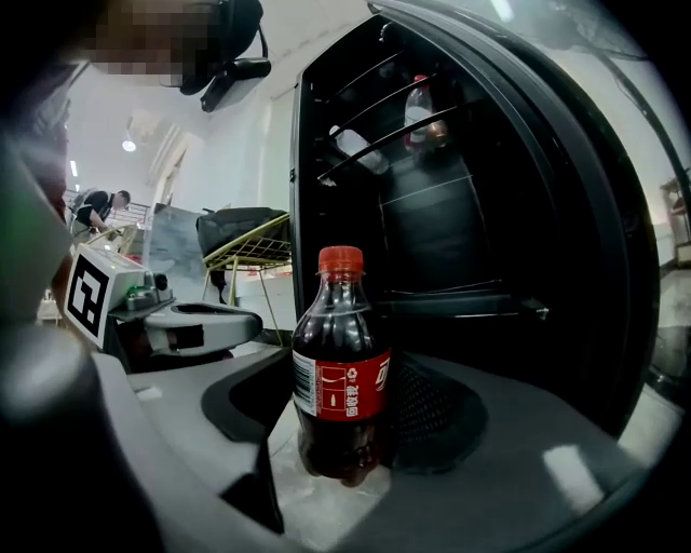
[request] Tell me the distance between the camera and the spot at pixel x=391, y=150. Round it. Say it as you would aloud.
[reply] Forty-six centimetres
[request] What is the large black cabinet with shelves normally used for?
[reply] It is normally used for keeping drinks and food cold.
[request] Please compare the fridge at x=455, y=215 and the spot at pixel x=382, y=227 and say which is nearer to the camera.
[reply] The fridge at x=455, y=215
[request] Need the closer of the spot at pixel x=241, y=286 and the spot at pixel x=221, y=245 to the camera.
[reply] The spot at pixel x=221, y=245
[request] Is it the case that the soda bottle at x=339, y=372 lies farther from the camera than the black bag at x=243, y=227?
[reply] No
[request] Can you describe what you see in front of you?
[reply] I see a red-capped bottle of dark soda at my gripper, an open black fridge with a few items on its shelves behind it, and a black bag on a gold wire-frame piece of furniture to the left.
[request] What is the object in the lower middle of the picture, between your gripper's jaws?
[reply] It is a plastic bottle of dark cola with a red cap and a red label.
